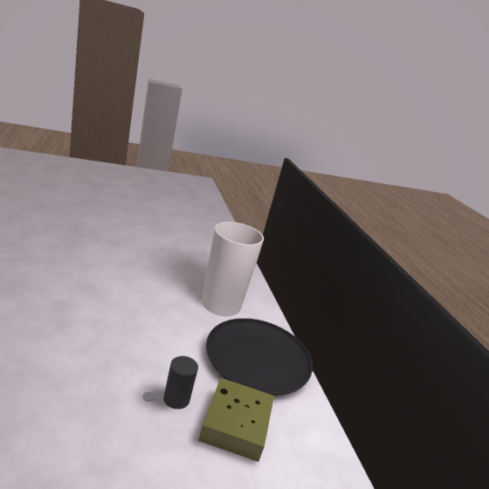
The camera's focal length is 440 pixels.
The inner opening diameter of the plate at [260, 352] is 22.0 cm.
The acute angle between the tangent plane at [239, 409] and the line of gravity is 89 degrees.
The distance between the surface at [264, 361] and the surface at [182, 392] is 23.0 cm.
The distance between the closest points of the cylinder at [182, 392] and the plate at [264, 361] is 7.2 cm.
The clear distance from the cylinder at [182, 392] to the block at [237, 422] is 3.8 cm.
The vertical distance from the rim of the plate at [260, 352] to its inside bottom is 1.9 cm.
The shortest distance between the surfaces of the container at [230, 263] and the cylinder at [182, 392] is 25.2 cm.
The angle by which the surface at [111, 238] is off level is 0 degrees.
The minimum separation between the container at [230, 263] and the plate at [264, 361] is 3.4 cm.
